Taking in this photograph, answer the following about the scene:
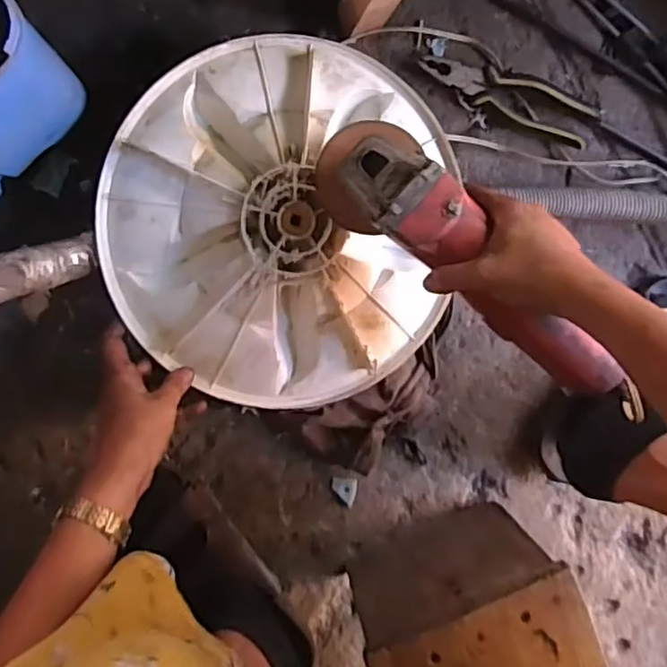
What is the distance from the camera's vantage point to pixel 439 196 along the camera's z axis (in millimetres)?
441

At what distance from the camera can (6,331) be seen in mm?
586

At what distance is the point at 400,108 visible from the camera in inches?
21.81

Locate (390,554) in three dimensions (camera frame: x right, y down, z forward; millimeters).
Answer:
(52, 204, 656)

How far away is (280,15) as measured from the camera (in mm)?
571

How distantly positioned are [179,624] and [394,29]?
0.545 metres

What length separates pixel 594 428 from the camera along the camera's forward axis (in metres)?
0.613

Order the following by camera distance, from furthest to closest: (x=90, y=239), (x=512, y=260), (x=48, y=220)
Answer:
1. (x=48, y=220)
2. (x=90, y=239)
3. (x=512, y=260)

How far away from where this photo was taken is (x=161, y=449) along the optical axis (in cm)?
48.8

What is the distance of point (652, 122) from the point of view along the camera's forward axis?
65.3 cm

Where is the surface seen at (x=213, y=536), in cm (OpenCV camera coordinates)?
(-11.2, 17.5, 59.6)

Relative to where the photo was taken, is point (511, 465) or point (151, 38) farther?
point (511, 465)

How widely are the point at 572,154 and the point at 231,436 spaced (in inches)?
18.14

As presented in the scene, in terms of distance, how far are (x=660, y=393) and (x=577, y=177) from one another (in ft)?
1.108

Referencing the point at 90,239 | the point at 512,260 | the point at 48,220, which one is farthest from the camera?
the point at 48,220

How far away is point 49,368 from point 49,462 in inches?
3.43

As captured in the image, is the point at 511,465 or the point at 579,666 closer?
the point at 579,666

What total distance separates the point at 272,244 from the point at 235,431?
21.1cm

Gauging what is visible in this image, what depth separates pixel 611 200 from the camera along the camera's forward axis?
0.617 m

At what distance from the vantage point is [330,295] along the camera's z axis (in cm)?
54.6

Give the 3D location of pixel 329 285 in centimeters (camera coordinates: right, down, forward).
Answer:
(-0.5, -4.8, 53.9)

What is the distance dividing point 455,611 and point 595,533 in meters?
0.271

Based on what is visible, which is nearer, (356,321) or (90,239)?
(90,239)
